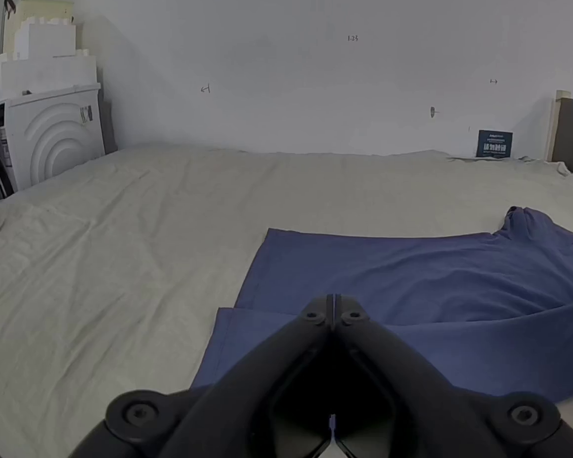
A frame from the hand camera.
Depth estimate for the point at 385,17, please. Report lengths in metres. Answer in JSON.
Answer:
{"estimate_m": 0.81}
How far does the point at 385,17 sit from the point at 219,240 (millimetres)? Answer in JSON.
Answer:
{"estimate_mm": 999}
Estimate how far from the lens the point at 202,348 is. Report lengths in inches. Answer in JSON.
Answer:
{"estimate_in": 12}
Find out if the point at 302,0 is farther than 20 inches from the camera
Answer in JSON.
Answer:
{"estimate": true}
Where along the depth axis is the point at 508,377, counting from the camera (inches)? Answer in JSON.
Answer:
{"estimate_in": 9}
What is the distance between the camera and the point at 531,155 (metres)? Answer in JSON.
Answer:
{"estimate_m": 0.91}
